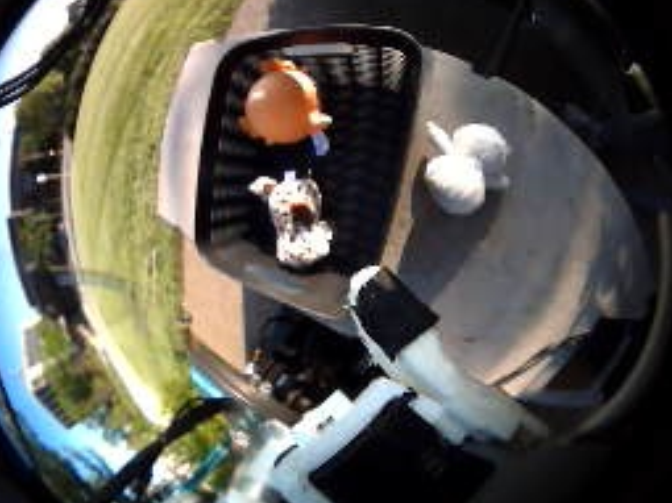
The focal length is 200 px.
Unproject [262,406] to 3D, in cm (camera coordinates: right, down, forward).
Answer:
(-14.8, 33.9, 34.8)

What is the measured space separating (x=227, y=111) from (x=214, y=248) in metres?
0.241

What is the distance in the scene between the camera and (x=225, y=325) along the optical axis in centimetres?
148.1

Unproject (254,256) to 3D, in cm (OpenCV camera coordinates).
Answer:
(-15.0, 1.1, 35.1)

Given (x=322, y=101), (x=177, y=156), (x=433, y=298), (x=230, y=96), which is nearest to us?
(x=230, y=96)

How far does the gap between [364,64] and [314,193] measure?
21.4 cm

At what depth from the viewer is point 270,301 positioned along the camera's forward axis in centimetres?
122.8

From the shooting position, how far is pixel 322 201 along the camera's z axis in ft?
1.160

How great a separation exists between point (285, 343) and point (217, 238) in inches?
12.23

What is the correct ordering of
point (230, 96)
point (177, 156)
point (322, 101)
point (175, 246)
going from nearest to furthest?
1. point (230, 96)
2. point (322, 101)
3. point (177, 156)
4. point (175, 246)

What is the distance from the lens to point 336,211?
352 millimetres

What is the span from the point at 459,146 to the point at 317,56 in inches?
9.42

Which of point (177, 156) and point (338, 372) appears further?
point (338, 372)

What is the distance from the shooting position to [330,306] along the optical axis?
0.271 meters

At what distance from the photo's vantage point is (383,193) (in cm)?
32.1

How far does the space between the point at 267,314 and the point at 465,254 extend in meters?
1.248

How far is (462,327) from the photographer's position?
35.7cm

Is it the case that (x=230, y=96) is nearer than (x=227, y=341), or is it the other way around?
(x=230, y=96)

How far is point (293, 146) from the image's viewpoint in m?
0.338

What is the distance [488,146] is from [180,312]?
2.450m

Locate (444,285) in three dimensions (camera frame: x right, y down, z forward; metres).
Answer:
(0.197, 0.064, 0.344)

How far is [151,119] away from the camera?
1103 mm

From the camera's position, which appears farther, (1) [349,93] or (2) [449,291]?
(2) [449,291]
